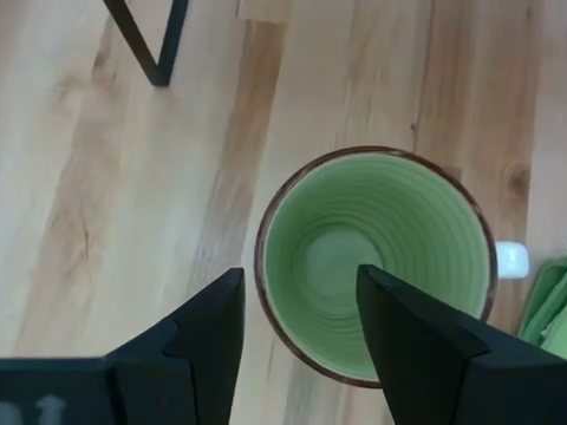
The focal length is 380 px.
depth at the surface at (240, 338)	9.4 cm.
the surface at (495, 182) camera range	26.1 cm.
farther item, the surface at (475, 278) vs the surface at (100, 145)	The surface at (100, 145).
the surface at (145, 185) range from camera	25.2 cm.
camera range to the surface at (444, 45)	28.1 cm.
